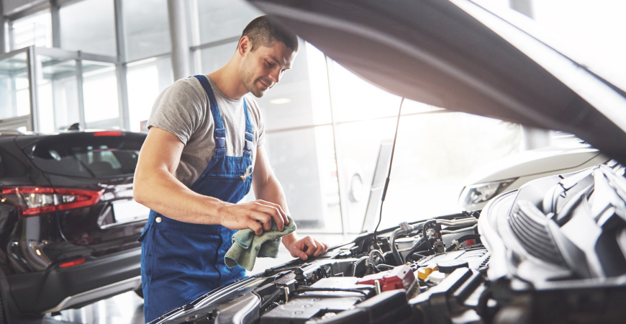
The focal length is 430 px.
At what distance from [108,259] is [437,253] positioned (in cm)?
191

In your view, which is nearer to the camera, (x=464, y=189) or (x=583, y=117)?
(x=583, y=117)

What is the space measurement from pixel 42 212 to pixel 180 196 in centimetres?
152

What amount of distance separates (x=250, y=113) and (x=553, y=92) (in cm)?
127

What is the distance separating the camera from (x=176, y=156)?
1.35 meters

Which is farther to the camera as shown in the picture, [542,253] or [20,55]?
[20,55]

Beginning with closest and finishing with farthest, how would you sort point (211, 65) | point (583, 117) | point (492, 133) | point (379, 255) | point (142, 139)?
point (583, 117), point (492, 133), point (379, 255), point (142, 139), point (211, 65)

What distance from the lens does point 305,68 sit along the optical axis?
6051mm

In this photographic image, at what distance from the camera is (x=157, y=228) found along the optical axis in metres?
1.47

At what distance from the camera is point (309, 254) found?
1.50 metres

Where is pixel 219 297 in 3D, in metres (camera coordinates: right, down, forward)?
(-0.24, 0.35, 1.10)

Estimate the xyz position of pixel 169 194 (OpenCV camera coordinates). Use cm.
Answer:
(-41, 9, 121)

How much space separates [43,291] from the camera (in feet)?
7.33

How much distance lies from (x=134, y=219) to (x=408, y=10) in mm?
2389

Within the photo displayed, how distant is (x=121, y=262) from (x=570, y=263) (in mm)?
2409

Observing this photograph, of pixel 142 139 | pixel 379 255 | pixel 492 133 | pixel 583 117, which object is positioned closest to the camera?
pixel 583 117

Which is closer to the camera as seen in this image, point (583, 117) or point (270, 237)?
point (583, 117)

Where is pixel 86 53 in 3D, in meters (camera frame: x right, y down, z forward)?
(-4.03, -1.93, 7.59)

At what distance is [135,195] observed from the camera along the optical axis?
4.20 ft

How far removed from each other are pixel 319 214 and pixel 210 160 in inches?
191

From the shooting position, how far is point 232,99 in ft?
5.33

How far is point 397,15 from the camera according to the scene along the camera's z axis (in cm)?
68

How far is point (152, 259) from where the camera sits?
1441 mm
